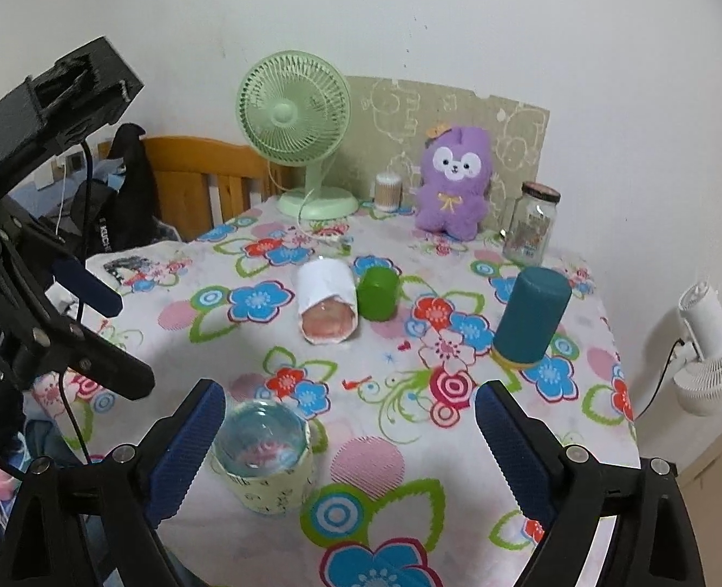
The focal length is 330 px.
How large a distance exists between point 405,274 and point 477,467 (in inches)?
12.03

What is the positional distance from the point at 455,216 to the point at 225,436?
0.53m

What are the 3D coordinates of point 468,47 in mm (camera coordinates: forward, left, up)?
(498, -217, 480)

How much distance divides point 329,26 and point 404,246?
0.53 meters

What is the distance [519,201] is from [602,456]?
0.42 m

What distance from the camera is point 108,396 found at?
0.845ft

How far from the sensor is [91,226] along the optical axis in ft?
2.49

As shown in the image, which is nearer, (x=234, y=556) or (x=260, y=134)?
(x=234, y=556)

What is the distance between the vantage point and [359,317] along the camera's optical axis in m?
0.40

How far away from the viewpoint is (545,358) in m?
0.36

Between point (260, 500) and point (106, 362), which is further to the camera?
point (260, 500)

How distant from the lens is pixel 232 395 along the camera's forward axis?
0.951 feet

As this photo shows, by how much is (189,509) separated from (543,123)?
0.78 metres

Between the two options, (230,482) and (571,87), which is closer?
(230,482)

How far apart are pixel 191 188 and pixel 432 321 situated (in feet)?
2.85

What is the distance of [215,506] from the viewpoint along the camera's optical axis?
0.20 meters

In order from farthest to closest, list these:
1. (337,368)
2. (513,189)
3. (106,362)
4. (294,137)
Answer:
(513,189), (294,137), (337,368), (106,362)

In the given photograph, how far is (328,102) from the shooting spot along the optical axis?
0.48 metres

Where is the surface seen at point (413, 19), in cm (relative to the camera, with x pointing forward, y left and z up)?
(50.0, -11.3, 55.3)

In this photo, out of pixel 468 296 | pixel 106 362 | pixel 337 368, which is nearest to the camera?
pixel 106 362

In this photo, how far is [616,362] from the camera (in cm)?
35.5

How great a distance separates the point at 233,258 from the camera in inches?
19.67

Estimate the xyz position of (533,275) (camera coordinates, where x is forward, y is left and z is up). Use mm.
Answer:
(303, -174, 17)
